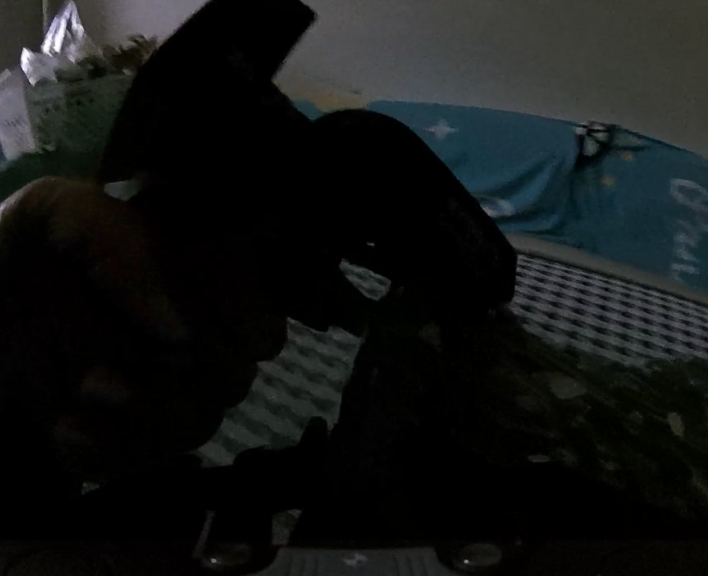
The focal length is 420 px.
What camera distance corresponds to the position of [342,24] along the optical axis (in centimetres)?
60.5

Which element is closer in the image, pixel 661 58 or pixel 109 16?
pixel 661 58

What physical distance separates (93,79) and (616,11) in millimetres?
895

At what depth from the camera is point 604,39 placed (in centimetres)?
44.1

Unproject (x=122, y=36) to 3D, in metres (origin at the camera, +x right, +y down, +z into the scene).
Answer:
(-0.563, -0.636, 0.799)

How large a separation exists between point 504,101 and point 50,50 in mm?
912

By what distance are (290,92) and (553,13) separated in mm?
455

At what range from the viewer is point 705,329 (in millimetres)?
304

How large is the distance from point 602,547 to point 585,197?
0.486 metres

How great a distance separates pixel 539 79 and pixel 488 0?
14.2cm

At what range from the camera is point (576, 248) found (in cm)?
45.3

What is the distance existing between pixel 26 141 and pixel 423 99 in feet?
2.267

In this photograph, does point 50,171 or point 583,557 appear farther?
point 50,171

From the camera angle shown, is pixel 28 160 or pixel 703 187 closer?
pixel 703 187

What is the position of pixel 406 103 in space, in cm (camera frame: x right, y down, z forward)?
(7.3, -26.0, 55.4)

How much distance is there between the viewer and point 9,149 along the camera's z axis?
0.543 metres

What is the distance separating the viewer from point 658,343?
290 millimetres

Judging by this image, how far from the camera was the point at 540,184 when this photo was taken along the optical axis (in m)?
0.469

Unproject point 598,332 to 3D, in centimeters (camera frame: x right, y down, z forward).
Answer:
(20.5, 3.3, 31.3)

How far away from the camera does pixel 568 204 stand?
45.5cm

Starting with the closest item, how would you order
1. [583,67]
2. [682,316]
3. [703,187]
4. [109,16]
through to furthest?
[682,316], [703,187], [583,67], [109,16]

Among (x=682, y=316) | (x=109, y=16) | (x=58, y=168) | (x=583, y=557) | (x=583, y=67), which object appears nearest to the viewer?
(x=583, y=557)

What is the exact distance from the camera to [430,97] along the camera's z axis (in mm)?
593
